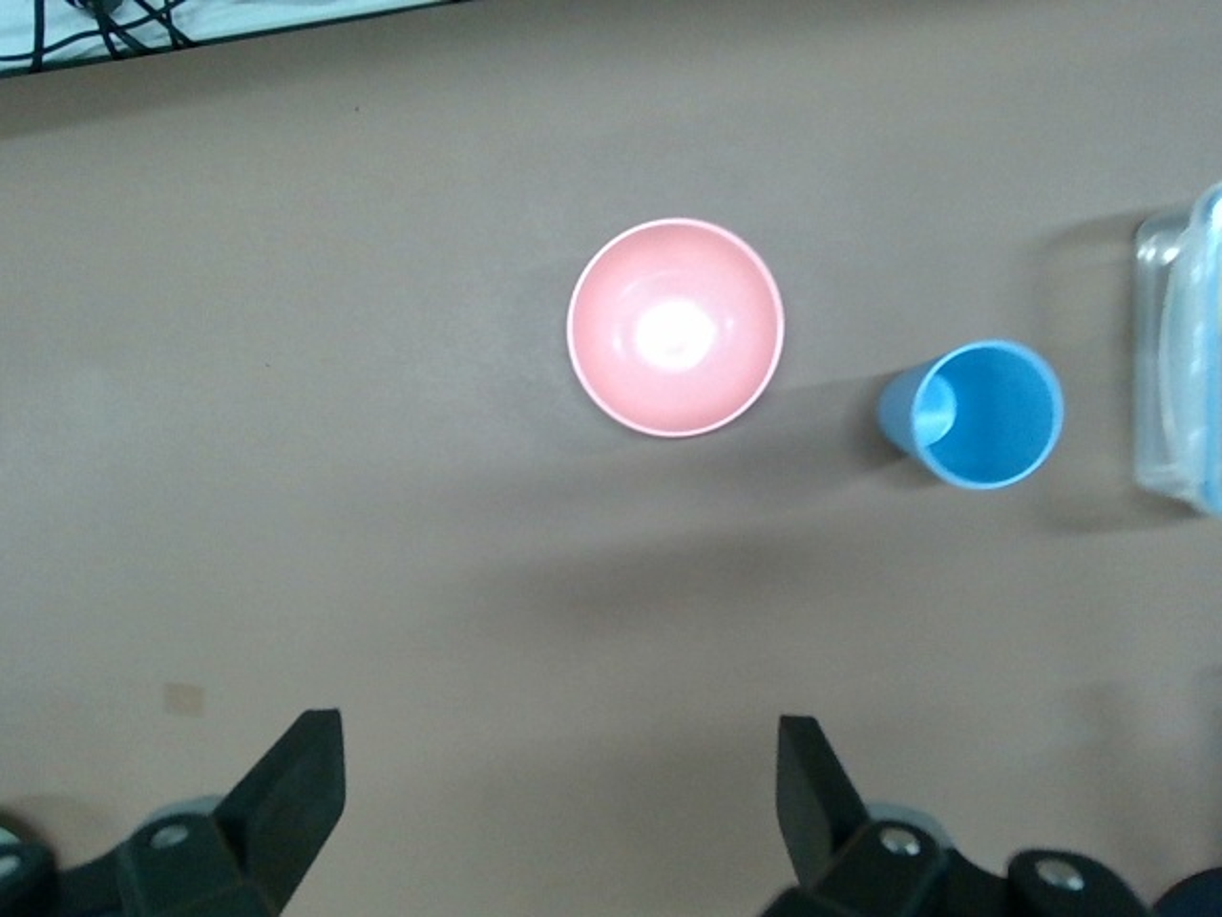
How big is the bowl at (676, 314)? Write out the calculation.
Real span ≈ 13.8 cm
Edges: (598, 405), (752, 251)
Span in pixels = √((752 - 598)² + (405 - 251)²) = 218 px
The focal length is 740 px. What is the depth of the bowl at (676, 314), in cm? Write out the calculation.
Depth = focal length × real span / span in pixels = 740 × 13.8 / 218 = 46.8 cm
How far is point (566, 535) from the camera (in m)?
0.536
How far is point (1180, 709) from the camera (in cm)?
54.0
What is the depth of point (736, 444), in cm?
52.7
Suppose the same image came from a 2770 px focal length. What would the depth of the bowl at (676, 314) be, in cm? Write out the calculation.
Depth = focal length × real span / span in pixels = 2770 × 13.8 / 218 = 175.3 cm
